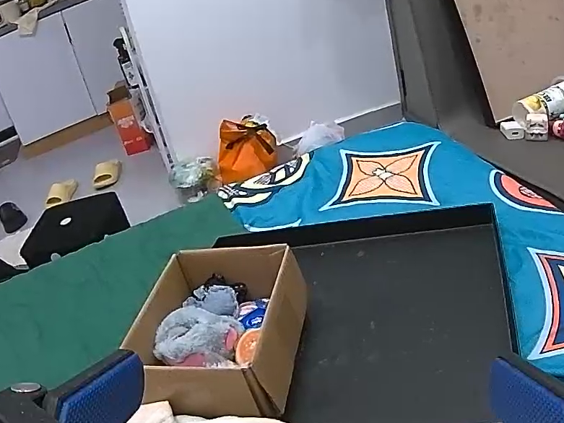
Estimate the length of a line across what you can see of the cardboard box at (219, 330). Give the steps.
Real size ≈ 18.2 cm
Edge pixels: (128, 330), (300, 331)
Apparent size = √((300 − 128)² + (331 − 330)²) = 172 px
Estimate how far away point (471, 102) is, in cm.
103.8
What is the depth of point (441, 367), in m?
0.529
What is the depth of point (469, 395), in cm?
49.1
